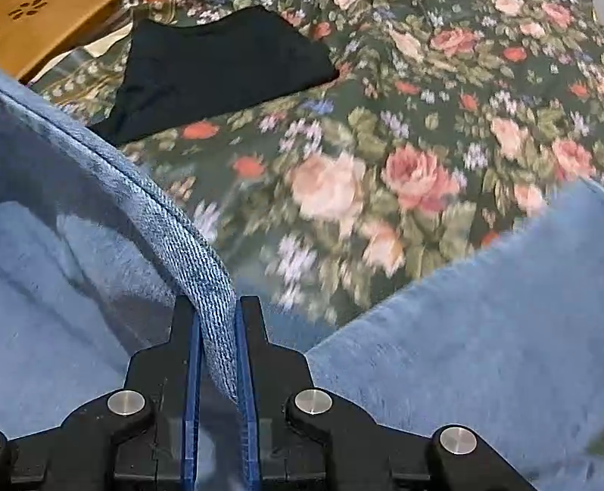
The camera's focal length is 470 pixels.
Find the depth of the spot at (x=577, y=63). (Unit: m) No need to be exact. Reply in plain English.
I'd estimate 0.44 m.
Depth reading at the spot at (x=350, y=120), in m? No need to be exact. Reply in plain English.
It's roughly 0.33 m from the lens.
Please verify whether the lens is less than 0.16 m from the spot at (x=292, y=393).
yes
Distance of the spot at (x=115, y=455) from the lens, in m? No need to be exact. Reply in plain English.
0.06 m or so.
